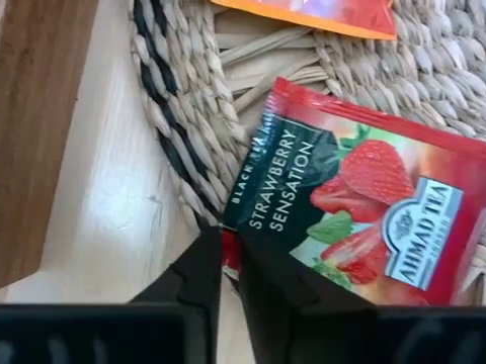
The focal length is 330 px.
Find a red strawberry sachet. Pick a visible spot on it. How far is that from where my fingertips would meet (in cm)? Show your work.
Where the fingertips would meet: pixel (230, 243), depth ≈ 11.0 cm
Red strawberry sachet: pixel (366, 188), depth ≈ 10.7 cm
Ahead = object depth − fingertip depth = 10.7 − 11.0 = -0.3 cm
Right of the fingertips ≈ 4.4 cm
Down from the fingertips ≈ -1.8 cm
Straight-line distance = √(ahead² + right² + down²) = √((-0.3)² + 4.4² + (-1.8)²) = 4.8 cm
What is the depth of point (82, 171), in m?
0.12
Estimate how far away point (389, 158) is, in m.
0.11
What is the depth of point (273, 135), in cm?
11.0
